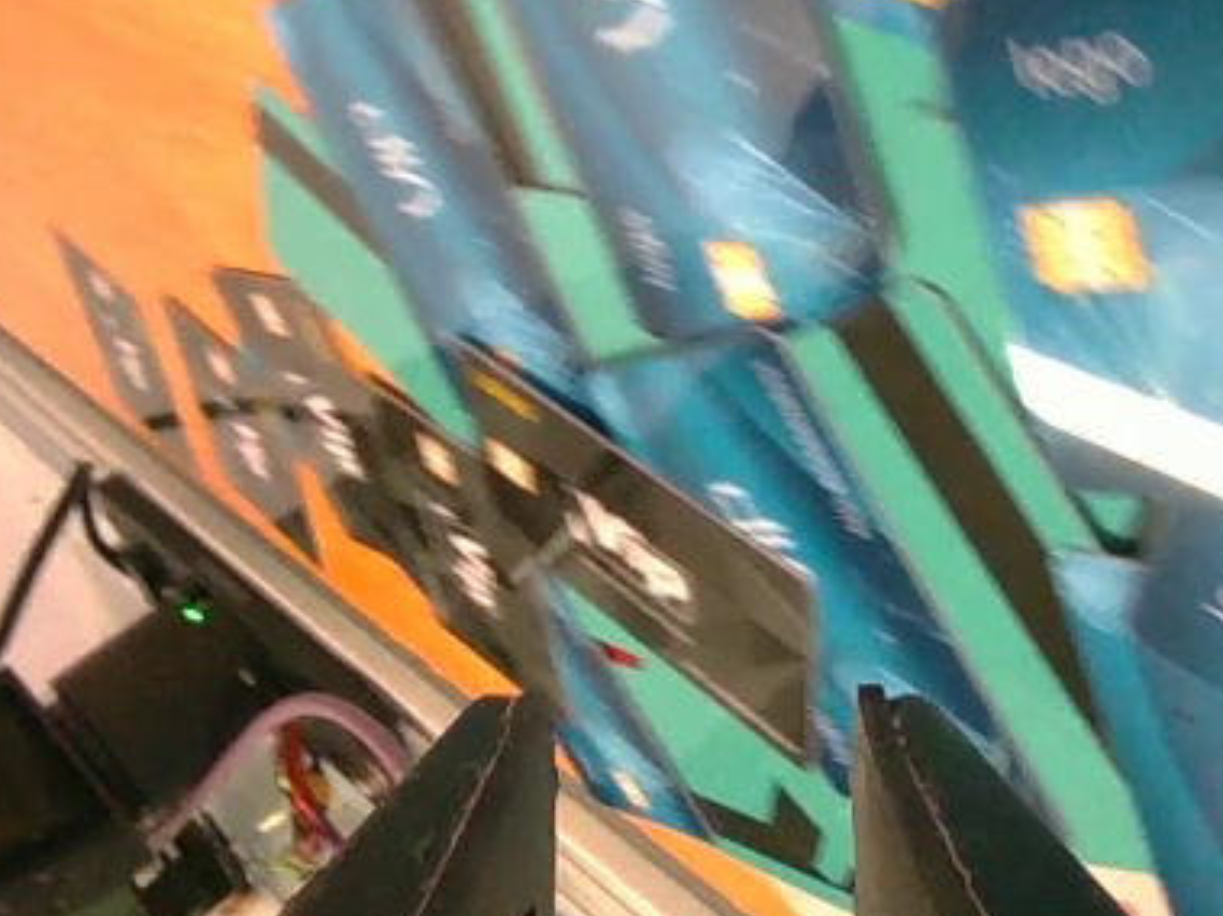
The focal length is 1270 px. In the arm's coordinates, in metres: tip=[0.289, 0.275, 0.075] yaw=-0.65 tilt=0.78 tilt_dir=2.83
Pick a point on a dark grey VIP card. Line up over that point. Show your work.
Dark grey VIP card: at (663, 569)
Spot straight below the gripper: (1098, 376)
Offset right in the image: about -0.068 m
Offset up in the image: about -0.089 m
Image right, in the arm's axes = (cos(yaw), sin(yaw)) = (cos(-0.65), sin(-0.65)) = (0.796, -0.605)
Image up, in the arm's axes = (-sin(yaw), cos(yaw)) = (0.605, 0.796)
Move = offset right * image right + offset up * image up = -0.068 * (0.796, -0.605) + (-0.089) * (0.605, 0.796) = (-0.108, -0.030) m
New position = tip + move = (0.289, 0.275) + (-0.108, -0.030) = (0.181, 0.245) m
Distance to move = sqrt((-0.108)^2 + (-0.030)^2) = 0.112 m
Lined up before moving (within 0.02 m)? 0.112 >= 0.02, so no
